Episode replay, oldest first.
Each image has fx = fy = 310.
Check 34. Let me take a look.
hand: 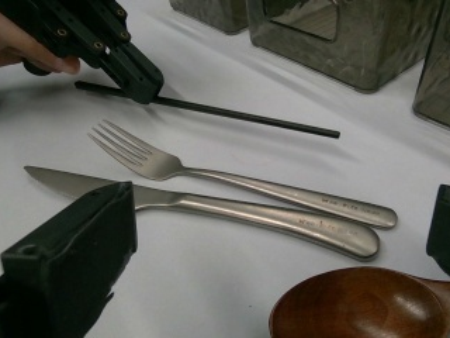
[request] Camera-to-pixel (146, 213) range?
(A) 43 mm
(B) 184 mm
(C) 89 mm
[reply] (B)
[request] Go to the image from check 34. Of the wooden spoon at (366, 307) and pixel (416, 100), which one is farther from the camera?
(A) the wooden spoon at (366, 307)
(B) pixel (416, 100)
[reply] (B)
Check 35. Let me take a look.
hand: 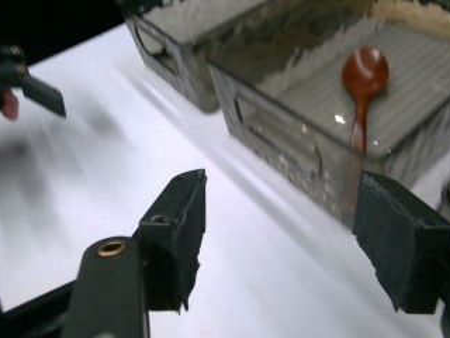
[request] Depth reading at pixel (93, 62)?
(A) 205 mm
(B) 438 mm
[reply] (B)
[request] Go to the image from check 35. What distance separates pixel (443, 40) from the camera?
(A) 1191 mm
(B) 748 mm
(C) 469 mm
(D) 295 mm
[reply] (D)
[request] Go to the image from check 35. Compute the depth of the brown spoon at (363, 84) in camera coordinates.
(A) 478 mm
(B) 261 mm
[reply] (B)
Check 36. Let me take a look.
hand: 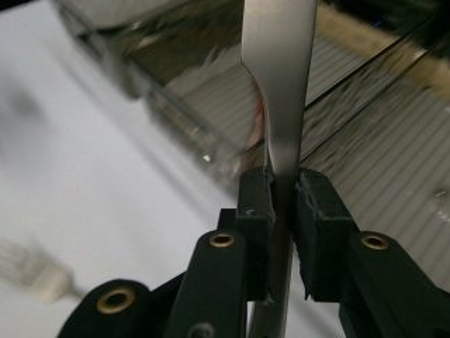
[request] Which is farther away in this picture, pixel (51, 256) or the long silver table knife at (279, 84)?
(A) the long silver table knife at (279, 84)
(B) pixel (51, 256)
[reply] (B)
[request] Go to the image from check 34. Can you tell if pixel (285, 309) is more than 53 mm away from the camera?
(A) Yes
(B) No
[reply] (A)
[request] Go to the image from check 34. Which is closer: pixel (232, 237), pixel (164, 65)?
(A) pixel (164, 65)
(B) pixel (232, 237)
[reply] (B)
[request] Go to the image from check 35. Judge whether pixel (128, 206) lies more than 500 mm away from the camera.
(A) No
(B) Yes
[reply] (A)
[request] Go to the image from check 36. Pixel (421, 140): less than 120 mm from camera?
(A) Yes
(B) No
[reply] (B)
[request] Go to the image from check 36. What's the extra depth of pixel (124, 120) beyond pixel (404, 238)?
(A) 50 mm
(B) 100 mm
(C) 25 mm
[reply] (B)
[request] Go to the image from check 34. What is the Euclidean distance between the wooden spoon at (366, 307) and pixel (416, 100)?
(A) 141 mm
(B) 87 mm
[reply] (A)
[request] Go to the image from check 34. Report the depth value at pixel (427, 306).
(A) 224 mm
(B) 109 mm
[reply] (B)
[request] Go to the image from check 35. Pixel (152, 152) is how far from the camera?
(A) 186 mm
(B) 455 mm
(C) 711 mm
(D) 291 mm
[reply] (D)
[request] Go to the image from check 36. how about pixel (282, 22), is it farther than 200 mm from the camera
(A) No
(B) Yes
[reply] (A)
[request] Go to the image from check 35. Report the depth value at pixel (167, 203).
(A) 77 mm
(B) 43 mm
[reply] (A)
